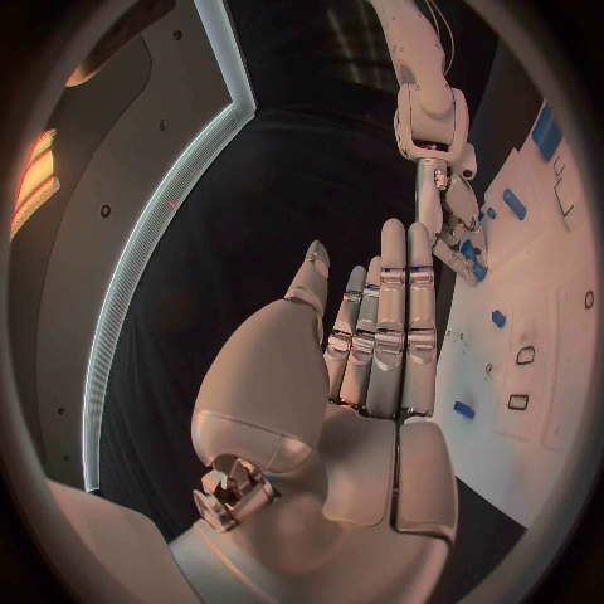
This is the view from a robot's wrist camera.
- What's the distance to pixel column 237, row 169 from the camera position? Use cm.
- 95.3 cm
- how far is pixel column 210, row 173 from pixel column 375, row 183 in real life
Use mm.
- 1148 mm
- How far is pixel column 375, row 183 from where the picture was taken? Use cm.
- 69.6 cm
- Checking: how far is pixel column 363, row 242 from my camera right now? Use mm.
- 636 mm
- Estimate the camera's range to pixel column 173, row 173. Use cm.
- 91.8 cm
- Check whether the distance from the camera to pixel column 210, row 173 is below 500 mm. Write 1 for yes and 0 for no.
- 0
